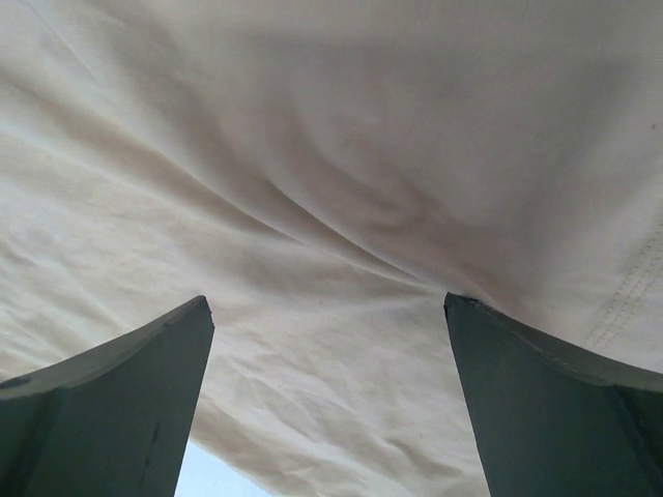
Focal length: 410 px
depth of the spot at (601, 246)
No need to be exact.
14 centimeters.

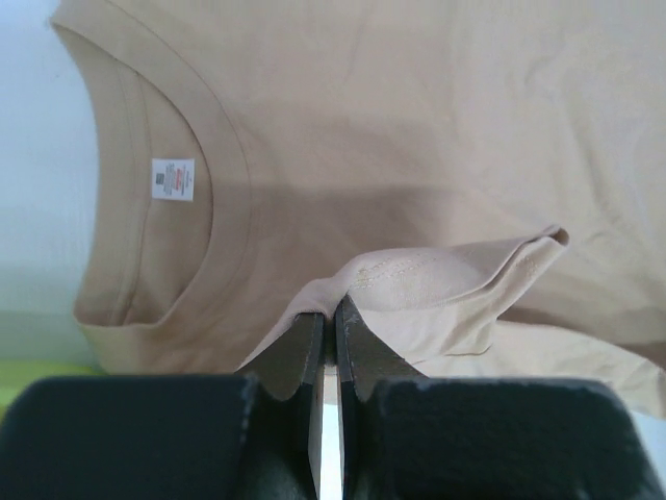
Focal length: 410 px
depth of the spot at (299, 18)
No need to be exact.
25 centimeters.

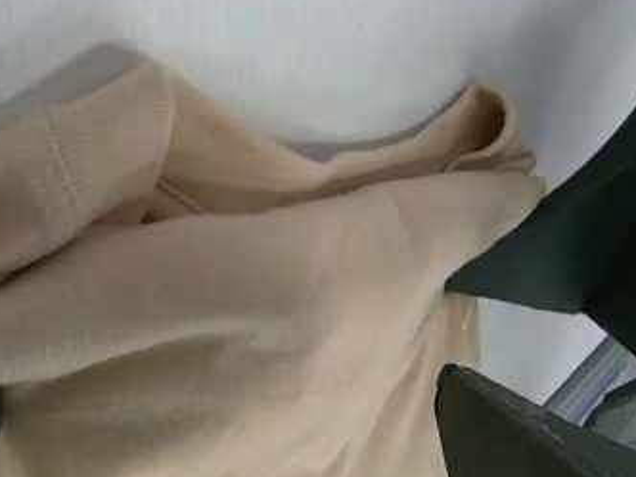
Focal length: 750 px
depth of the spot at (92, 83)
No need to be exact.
14 centimeters.

